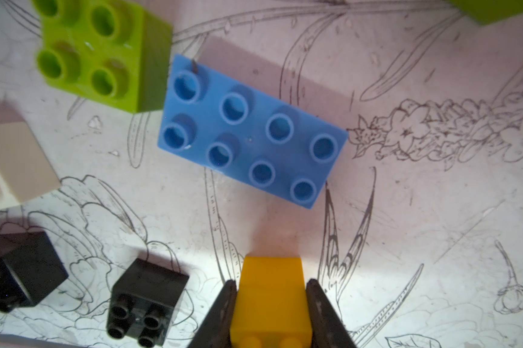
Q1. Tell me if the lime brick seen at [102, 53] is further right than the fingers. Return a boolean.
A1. False

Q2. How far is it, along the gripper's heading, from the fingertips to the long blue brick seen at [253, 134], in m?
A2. Looks like 0.008 m.

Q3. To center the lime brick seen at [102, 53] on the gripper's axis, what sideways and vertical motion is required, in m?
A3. The gripper should go 0.054 m left and 0.092 m up.

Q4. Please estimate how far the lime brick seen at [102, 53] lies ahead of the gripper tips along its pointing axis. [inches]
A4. The lime brick seen at [102, 53]: 0.4 in.

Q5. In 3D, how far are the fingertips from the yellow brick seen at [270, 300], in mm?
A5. Something like 9 mm.

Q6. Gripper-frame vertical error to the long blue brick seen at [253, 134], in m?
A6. It's 0.068 m up in the gripper's frame.

